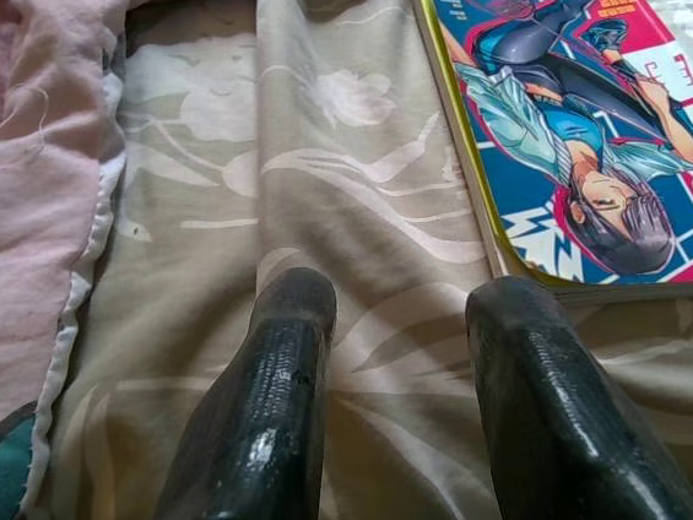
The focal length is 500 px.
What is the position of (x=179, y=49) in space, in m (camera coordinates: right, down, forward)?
(-0.083, -0.105, 0.251)

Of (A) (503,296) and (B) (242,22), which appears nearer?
(A) (503,296)

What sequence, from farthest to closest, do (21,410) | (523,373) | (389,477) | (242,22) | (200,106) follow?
1. (242,22)
2. (200,106)
3. (389,477)
4. (21,410)
5. (523,373)

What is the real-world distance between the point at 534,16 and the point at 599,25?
0.040 meters

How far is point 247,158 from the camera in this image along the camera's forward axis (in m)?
0.213

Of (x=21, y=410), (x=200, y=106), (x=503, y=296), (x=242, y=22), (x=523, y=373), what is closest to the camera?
(x=523, y=373)

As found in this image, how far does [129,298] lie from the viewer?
0.174m

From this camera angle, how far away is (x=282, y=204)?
18.3 centimetres

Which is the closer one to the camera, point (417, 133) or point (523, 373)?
point (523, 373)

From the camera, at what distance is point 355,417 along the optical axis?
0.168m

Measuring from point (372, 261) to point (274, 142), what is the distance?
0.062m

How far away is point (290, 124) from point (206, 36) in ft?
0.311

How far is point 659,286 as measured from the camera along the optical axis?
18.3 cm

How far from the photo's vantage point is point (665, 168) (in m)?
0.216

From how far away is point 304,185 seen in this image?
0.613 ft

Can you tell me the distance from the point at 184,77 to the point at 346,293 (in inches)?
5.49

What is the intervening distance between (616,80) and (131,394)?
0.265 meters

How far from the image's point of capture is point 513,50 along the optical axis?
0.252m

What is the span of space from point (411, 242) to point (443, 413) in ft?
0.210

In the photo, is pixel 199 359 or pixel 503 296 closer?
pixel 503 296

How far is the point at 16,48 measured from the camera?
0.202 meters

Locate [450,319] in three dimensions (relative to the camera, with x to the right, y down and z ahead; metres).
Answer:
(0.038, 0.022, 0.177)

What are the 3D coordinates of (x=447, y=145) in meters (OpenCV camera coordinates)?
(0.046, -0.053, 0.228)
